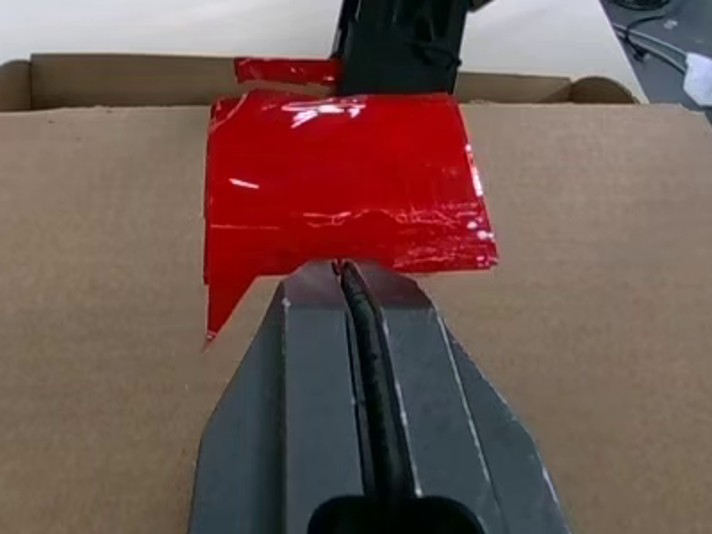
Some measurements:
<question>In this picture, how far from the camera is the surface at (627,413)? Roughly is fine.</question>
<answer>0.10 m</answer>
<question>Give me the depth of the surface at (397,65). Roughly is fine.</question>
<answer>0.17 m</answer>
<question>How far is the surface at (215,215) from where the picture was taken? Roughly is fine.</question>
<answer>0.11 m</answer>
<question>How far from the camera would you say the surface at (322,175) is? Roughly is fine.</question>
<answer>0.12 m</answer>
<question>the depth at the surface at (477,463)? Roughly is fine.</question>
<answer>0.06 m</answer>
